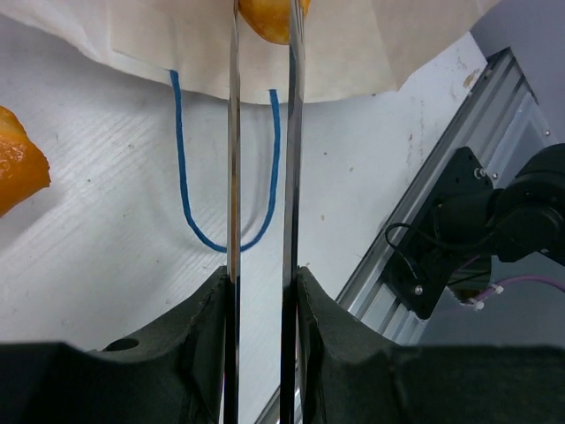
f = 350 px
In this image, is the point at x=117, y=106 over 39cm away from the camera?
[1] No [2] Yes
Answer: [1]
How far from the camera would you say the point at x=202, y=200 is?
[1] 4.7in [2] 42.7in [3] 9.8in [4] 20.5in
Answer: [3]
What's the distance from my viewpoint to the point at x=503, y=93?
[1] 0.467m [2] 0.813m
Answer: [1]
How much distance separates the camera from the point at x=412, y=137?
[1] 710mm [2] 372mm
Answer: [2]
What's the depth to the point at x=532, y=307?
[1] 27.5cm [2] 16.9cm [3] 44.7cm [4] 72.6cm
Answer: [3]
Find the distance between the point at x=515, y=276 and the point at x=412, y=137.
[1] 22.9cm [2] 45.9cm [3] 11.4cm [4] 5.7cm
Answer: [1]
